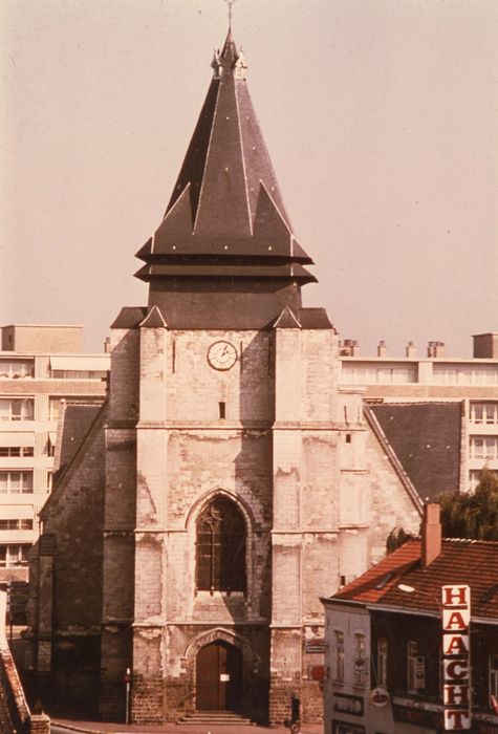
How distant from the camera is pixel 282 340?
63906 millimetres

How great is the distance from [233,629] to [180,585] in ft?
7.23

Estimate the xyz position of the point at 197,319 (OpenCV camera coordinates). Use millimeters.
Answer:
(-1660, -1541, 64750)

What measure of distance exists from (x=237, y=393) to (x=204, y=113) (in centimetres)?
952

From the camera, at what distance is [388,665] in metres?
51.4

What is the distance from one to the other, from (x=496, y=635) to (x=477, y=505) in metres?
22.9

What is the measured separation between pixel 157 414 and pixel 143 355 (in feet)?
6.34

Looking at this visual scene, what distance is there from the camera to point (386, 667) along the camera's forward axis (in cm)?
5159

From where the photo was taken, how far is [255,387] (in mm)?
64812

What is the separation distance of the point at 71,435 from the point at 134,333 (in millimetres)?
15469

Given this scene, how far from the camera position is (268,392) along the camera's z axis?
64750mm

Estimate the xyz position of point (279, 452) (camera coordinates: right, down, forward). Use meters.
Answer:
(0.97, 2.72, 63.88)

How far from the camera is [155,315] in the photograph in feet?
210

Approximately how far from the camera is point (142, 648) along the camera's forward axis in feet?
208

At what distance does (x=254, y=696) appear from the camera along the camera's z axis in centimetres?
6397

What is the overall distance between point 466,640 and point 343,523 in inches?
912

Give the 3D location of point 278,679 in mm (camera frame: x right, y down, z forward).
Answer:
(924, 9847, 63062)

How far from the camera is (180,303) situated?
64.9 metres
